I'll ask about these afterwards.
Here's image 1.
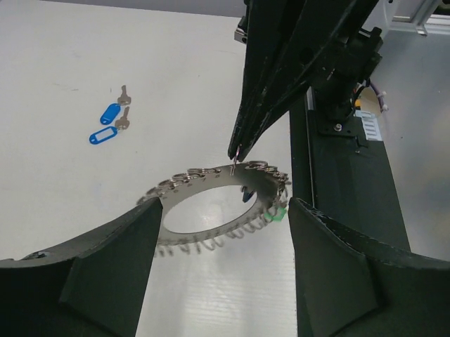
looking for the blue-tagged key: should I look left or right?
Left.
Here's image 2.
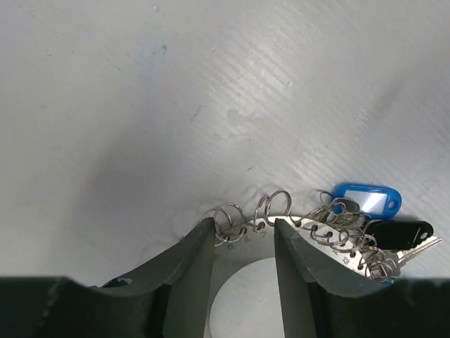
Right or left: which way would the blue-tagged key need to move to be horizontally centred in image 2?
Left.
